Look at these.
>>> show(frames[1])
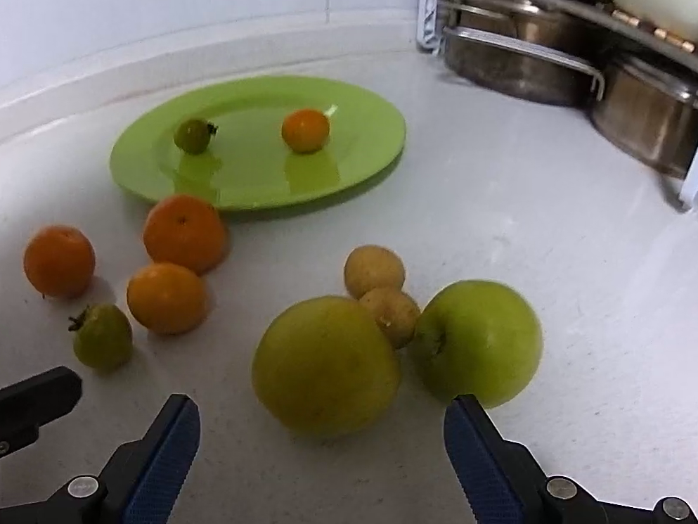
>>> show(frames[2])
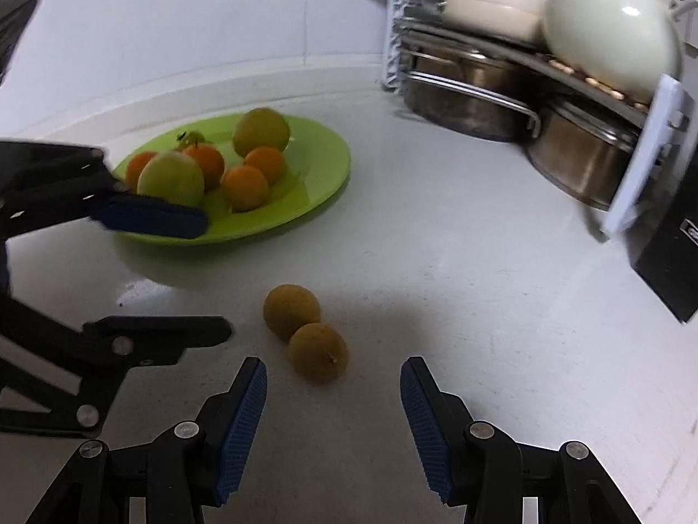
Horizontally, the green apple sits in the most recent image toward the left.
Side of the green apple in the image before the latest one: right.
